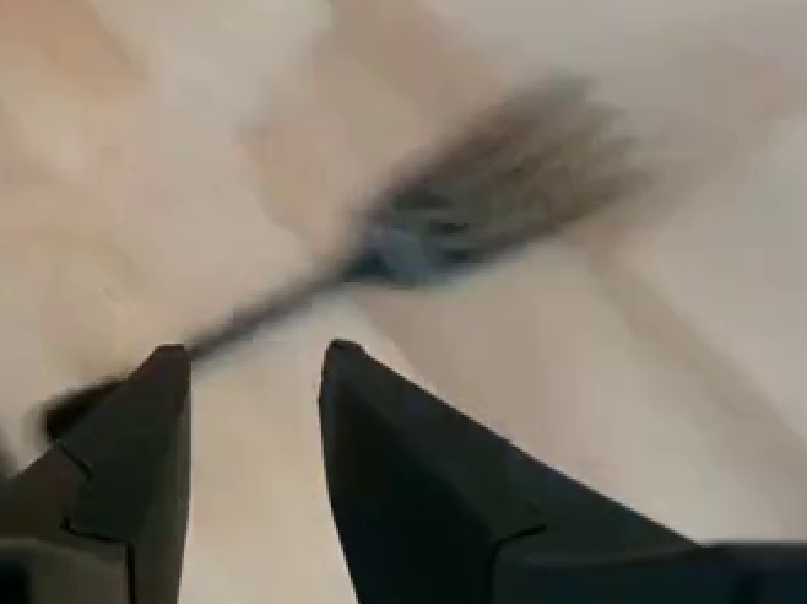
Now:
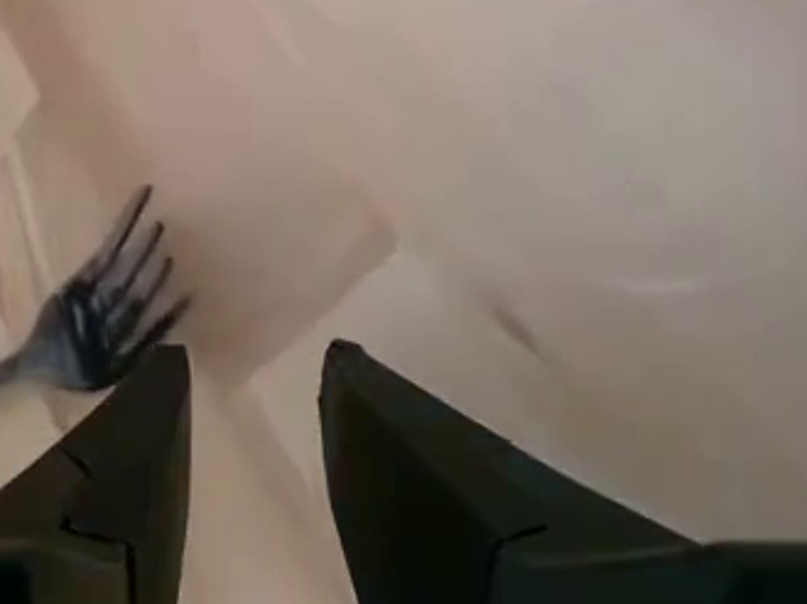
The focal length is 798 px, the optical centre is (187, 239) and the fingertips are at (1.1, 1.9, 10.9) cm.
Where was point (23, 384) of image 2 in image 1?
[324, 296]
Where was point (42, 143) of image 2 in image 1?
[336, 64]
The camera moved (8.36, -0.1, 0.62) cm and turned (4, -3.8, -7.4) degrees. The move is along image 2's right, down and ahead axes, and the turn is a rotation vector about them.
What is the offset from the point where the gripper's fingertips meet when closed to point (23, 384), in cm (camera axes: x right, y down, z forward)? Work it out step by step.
In image 1: (324, 296)
Lens distortion: small
Corrected for the turn = (324, 296) rotated by (-4, 3.8, 7.4) degrees = (368, 374)
Shift in x = 368 - 23 = 345 px
Pixels from centre = 368 - 187 = 181 px
Depth = (focal length * move right - pixels from centre * move ahead) / shift = (798 * 8.36 - 181 * 0.62) / 345 = (6671.28 - 112.22) / 345 = 6559.06 / 345 = 19.0 cm
Right of the camera = (x - centre x) * depth / focal length = (23 - 187) * 19.0 / 798 = -3.9 cm
Down from the camera = (y - centre y) * depth / focal length = (384 - 239) * 19.0 / 798 = 3.5 cm
Offset = (right, down, depth) - fingertips = (-3.9, 3.5, 19.0) - (1.1, 1.9, 10.9) = (-5.0, 1.6, 8.1) cm
Between the fingers? no
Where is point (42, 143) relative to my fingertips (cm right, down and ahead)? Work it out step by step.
In image 1: (336, 64)
Lens distortion: small
Corrected for the turn = (336, 64) rotated by (-4, 3.8, 7.4) degrees = (407, 143)
Shift in x = 407 - 42 = 365 px
Pixels from centre = 407 - 187 = 220 px
Depth = (focal length * move right - pixels from centre * move ahead) / shift = (798 * 8.36 - 220 * 0.62) / 365 = (6671.28 - 136.4) / 365 = 6534.88 / 365 = 17.9 cm
Right of the camera = (x - centre x) * depth / focal length = (42 - 187) * 17.9 / 798 = -3.3 cm
Down from the camera = (y - centre y) * depth / focal length = (143 - 239) * 17.9 / 798 = -2.2 cm
Offset = (right, down, depth) - fingertips = (-3.3, -2.2, 17.9) - (1.1, 1.9, 10.9) = (-4.4, -4.1, 7.0) cm
Between the fingers? no
